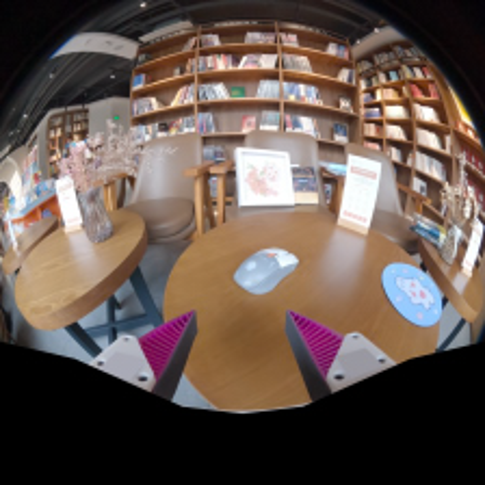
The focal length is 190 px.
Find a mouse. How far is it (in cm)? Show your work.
Pixel: (263, 269)
Edge pixels: (254, 255), (278, 283)
Size in pixels = √((278 − 254)² + (283 − 255)²) = 37 px
Actual size ≈ 6.2 cm
Depth = focal length × actual size / size in pixels = 190 × 6.2 / 37 = 31.8 cm
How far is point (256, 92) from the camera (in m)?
1.618
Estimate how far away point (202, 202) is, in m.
0.879
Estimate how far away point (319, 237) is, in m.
0.461
